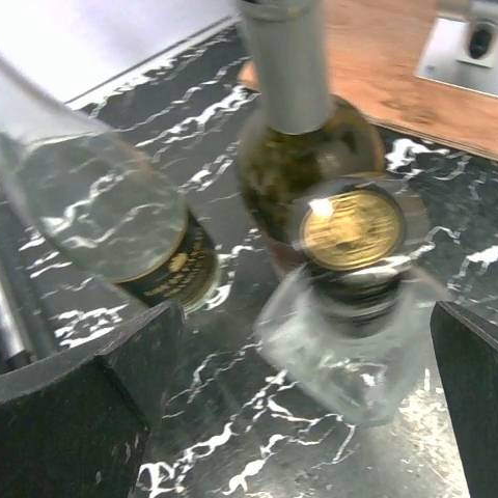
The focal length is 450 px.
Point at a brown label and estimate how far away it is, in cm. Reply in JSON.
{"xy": [174, 280], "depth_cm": 32.0}
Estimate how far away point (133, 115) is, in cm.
47.9
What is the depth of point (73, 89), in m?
0.519
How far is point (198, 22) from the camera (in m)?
0.566
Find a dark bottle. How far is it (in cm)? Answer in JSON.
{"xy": [309, 144], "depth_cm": 18.3}
